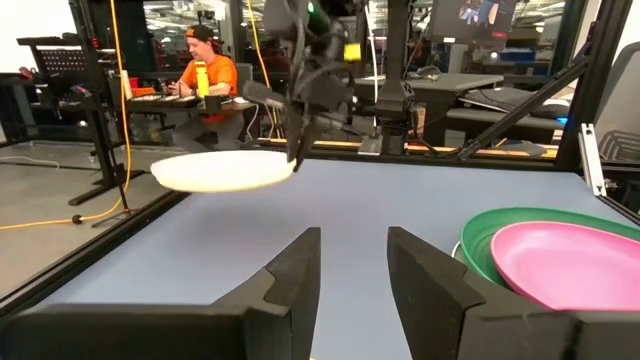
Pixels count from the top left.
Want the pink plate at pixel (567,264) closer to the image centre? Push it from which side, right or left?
right

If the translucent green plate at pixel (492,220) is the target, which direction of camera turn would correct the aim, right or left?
right

